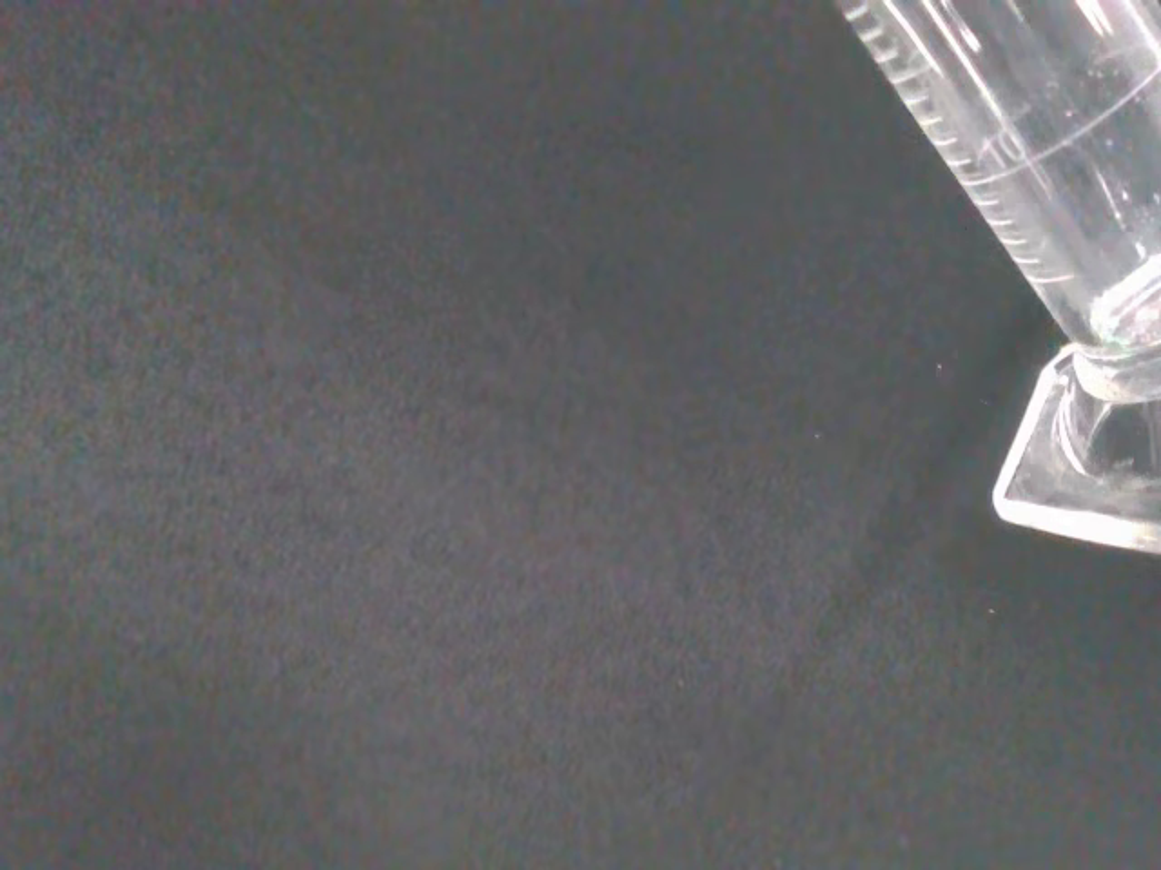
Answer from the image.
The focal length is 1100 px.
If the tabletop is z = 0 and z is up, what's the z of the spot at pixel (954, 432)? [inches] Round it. 0
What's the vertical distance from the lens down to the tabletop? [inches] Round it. 11
